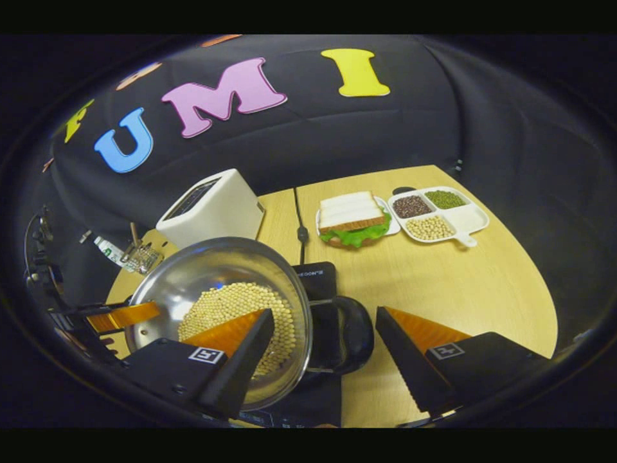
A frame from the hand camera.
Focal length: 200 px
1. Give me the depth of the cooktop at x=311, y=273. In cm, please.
Estimated at 23.0 cm.
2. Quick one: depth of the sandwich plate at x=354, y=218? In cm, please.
27.1 cm or so.
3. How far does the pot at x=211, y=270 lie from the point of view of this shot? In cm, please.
I'd estimate 22.8 cm.
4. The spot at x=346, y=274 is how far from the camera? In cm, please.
I'd estimate 24.6 cm.
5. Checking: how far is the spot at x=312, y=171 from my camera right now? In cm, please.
Its depth is about 65.7 cm.
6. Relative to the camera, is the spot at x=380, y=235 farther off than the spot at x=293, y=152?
No.
